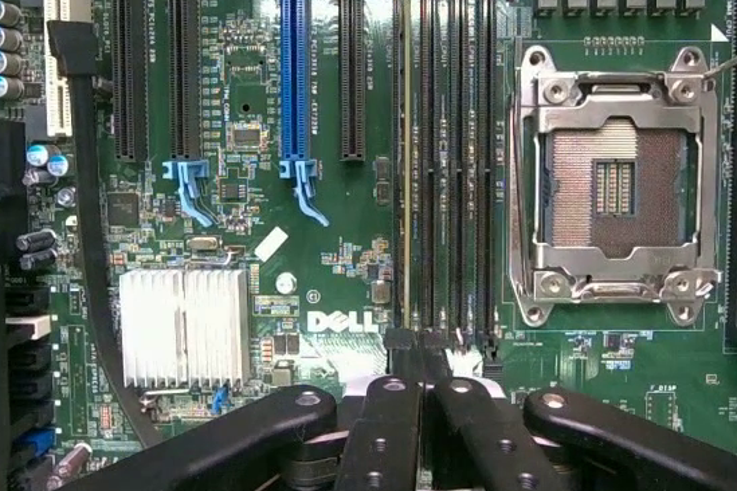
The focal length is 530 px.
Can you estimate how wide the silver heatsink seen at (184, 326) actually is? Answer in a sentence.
From the image, the width of the silver heatsink seen at (184, 326) is estimated at 4.5 centimetres.
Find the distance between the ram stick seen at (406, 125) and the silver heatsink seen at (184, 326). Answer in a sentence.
Taking depth into account, the ram stick seen at (406, 125) and the silver heatsink seen at (184, 326) are 10.8 centimetres apart.
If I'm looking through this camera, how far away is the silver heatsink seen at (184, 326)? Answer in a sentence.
The distance from the camera to the silver heatsink seen at (184, 326) is 19.1 centimetres.
